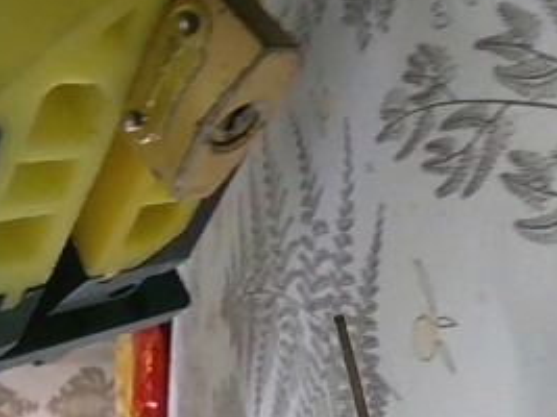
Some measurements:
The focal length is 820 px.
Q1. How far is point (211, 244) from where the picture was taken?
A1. around 33 cm

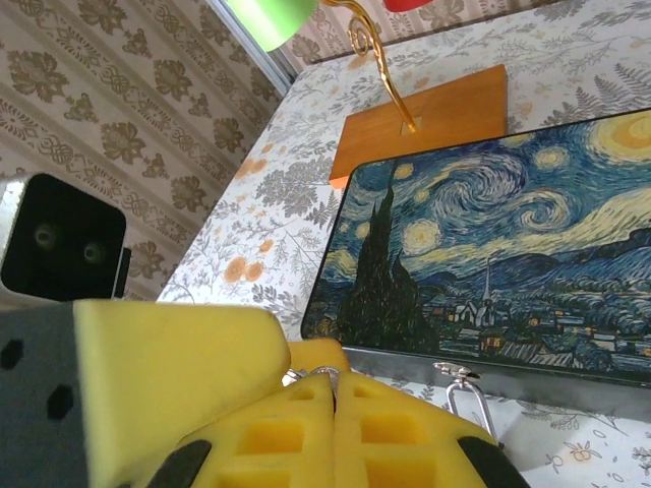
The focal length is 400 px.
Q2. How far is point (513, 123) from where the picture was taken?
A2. around 42 cm

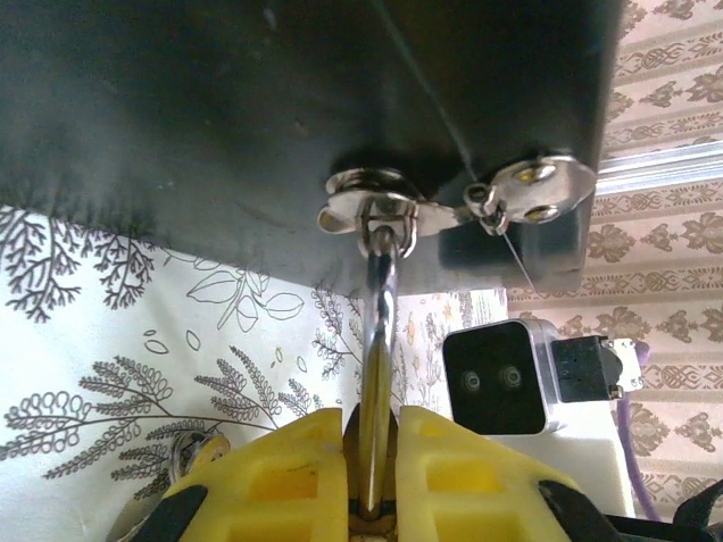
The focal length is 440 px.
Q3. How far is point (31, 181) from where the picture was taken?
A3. around 6 cm

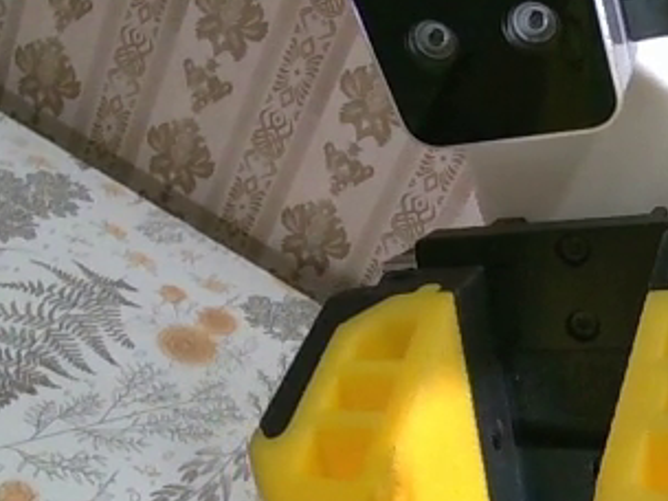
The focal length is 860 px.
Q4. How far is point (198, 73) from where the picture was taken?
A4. around 77 cm

